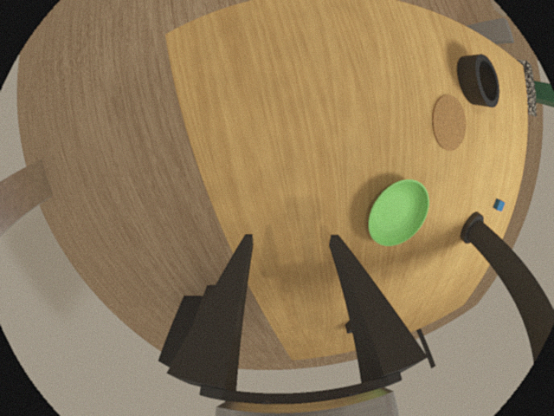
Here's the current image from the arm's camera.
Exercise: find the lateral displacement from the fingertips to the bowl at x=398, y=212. right 20.1 centimeters
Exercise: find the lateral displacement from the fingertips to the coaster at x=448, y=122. right 28.1 centimeters
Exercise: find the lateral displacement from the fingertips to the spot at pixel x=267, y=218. left 2.8 centimeters
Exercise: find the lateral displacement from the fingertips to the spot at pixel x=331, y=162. right 6.4 centimeters
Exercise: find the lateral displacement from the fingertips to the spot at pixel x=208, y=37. left 10.8 centimeters
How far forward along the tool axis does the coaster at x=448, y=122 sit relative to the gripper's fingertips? around 11.5 centimeters
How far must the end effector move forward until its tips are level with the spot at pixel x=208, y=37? around 12.9 centimeters
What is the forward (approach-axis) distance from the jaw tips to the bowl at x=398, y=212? around 11.3 centimeters
